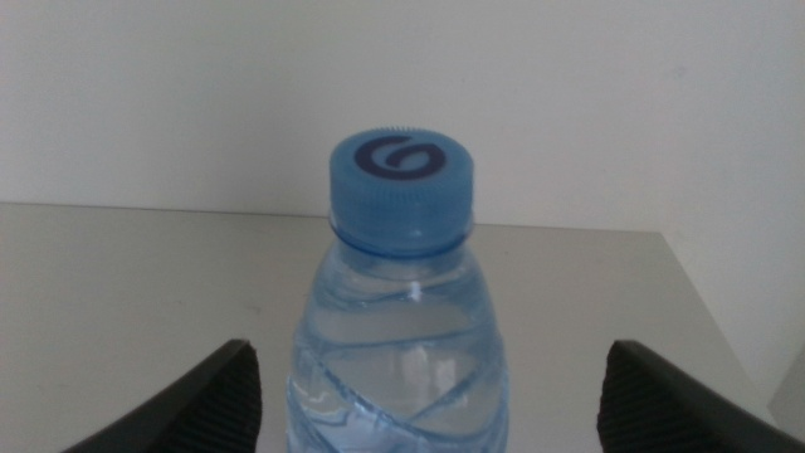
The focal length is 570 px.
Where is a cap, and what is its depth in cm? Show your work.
Position in the image: (400, 169)
Endpoints: (331, 193), (472, 193)
Apparent size = 472 - 331 = 141 px
True size ≈ 9.5 cm
Depth = focal length * true size / apparent size = 570 * 9.5 / 141 = 38.4 cm
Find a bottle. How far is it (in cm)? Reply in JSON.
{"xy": [432, 400], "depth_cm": 26.7}
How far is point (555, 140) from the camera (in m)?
0.359
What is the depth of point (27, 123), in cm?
35.3
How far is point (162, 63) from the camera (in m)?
0.332
